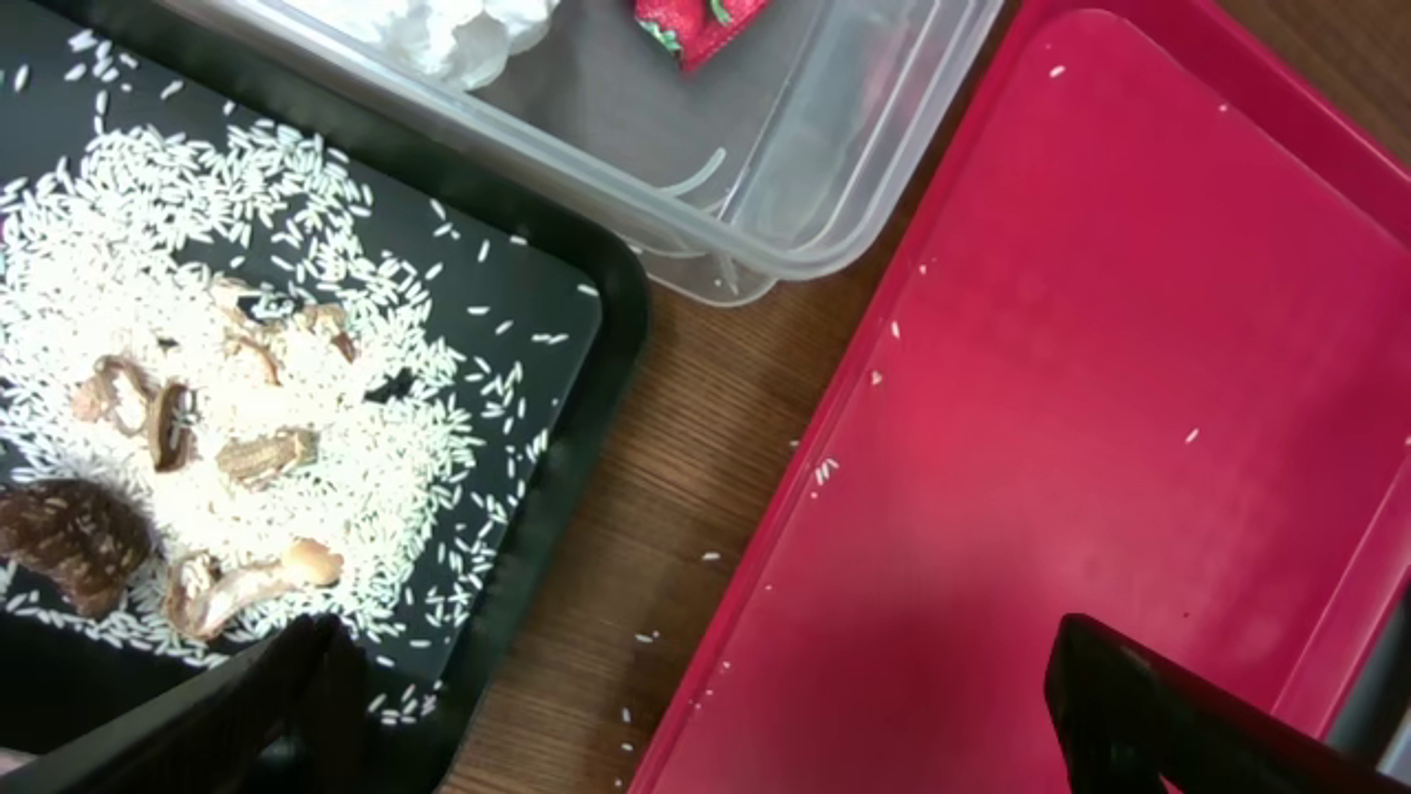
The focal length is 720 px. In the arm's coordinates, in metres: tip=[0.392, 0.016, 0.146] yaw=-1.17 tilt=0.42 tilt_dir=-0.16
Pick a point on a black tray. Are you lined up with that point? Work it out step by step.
Black tray: pixel (563, 444)
Where the gripper would land: (603, 459)
Gap right in the image ≈ -0.012 m
Gap up in the image ≈ 0.003 m
Image right, in the arm's axes = (cos(yaw), sin(yaw)) = (cos(-1.17), sin(-1.17)) = (0.390, -0.921)
Image up, in the arm's axes = (-sin(yaw), cos(yaw)) = (0.921, 0.390)
Move = gap right * image right + gap up * image up = -0.012 * (0.390, -0.921) + 0.003 * (0.921, 0.390) = (-0.002, 0.012) m
Goal = tip + move = (0.392, 0.016) + (-0.002, 0.012) = (0.390, 0.028) m
Length of the move = sqrt((-0.002)^2 + 0.012^2) = 0.012 m
Lined up (within 0.02 m)? 0.012 < 0.02, so yes
